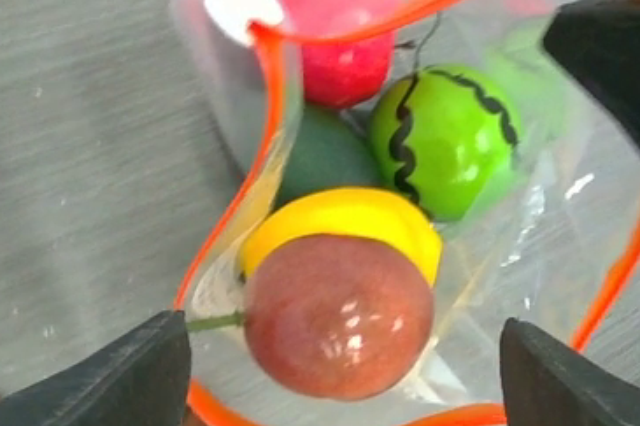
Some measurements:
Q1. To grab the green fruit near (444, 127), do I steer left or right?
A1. right

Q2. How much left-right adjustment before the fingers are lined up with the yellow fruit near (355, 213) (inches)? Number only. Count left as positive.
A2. -0.1

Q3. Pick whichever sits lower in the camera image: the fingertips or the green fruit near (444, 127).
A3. the fingertips

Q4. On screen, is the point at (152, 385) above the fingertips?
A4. no

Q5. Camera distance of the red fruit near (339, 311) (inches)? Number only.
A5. 8.2

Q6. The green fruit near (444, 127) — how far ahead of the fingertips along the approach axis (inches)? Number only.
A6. 6.9

